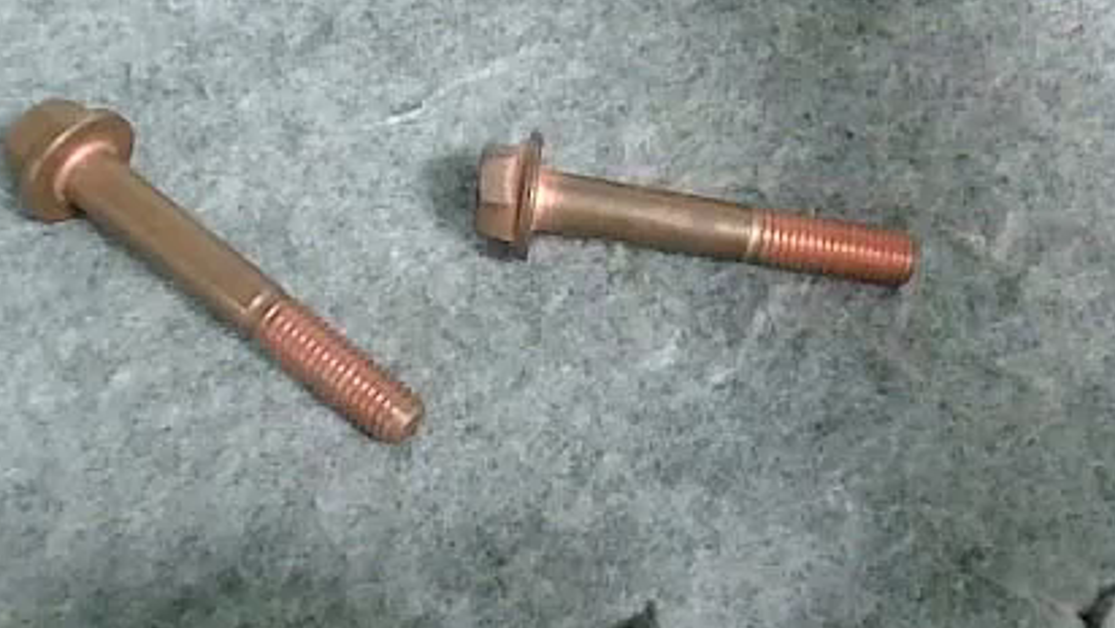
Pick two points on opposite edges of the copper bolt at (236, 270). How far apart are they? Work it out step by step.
Real size ~ 6.8 cm
Opposite edges: (14, 125), (370, 357)
Size in pixels = sqrt((370 - 14)**2 + (357 - 125)**2) = 425 px
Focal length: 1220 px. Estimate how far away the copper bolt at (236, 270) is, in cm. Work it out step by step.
Distance = focal length * real size / size in pixels = 1220 * 6.8 / 425 = 19.5 cm
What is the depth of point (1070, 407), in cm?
21.4
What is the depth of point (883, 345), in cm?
21.4
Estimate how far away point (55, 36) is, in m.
0.21
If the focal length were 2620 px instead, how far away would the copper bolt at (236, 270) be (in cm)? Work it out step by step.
Distance = focal length * real size / size in pixels = 2620 * 6.8 / 425 = 41.9 cm
